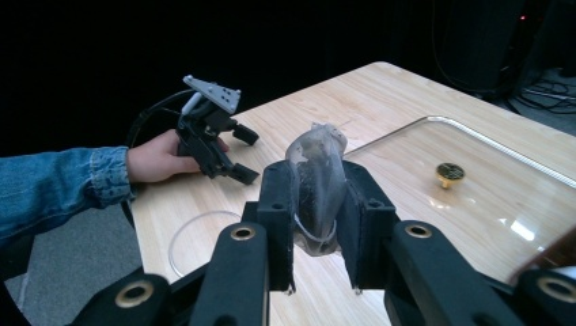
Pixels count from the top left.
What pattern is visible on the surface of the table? The table surface has a light wood-grain pattern.
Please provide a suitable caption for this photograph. A black gripper grasps a translucent, crumpled item above a wooden table while a person's hand holds another device nearby.
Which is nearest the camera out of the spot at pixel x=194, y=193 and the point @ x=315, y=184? the point @ x=315, y=184
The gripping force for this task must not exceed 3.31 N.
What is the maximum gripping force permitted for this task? The maximum permitted gripping force is 3.31 N.
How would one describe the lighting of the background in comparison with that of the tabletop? The background is very dark, whereas the tabletop is brightly lit.
